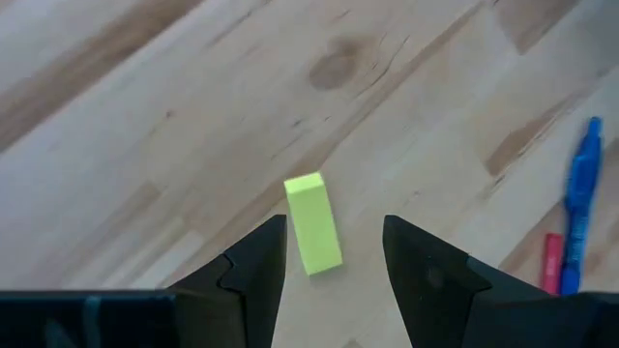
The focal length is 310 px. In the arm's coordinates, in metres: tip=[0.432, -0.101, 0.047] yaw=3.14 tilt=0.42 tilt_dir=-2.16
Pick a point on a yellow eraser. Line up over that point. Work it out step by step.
Yellow eraser: pixel (311, 222)
Going straight down, the gripper lands at: (307, 213)
Error right in the picture ~ 0.002 m
Error up in the picture ~ -0.005 m
Picture right, in the arm's axes = (cos(yaw), sin(yaw)) = (cos(3.14), sin(3.14)) = (-1.000, 0.002)
Picture up, in the arm's axes = (-sin(yaw), cos(yaw)) = (-0.002, -1.000)
Move = error right * picture right + error up * picture up = 0.002 * (-1.000, 0.002) + (-0.005) * (-0.002, -1.000) = (-0.002, 0.005) m
Goal = tip + move = (0.432, -0.101) + (-0.002, 0.005) = (0.430, -0.096) m
Length of the move = sqrt((-0.002)**2 + 0.005**2) = 0.005 m
Lined up to begin with (within 0.02 m)? 0.005 < 0.02, so yes
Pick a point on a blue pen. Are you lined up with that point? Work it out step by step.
Blue pen: pixel (580, 207)
Going straight down, the gripper lands at: (307, 213)
Error right in the picture ~ 0.181 m
Error up in the picture ~ -0.002 m
Picture right, in the arm's axes = (cos(yaw), sin(yaw)) = (cos(3.14), sin(3.14)) = (-1.000, 0.002)
Picture up, in the arm's axes = (-sin(yaw), cos(yaw)) = (-0.002, -1.000)
Move = error right * picture right + error up * picture up = 0.181 * (-1.000, 0.002) + (-0.002) * (-0.002, -1.000) = (-0.181, 0.002) m
Goal = tip + move = (0.432, -0.101) + (-0.181, 0.002) = (0.251, -0.099) m
Length of the move = sqrt((-0.181)**2 + 0.002**2) = 0.181 m
Lined up (within 0.02 m)? 0.181 >= 0.02, so no
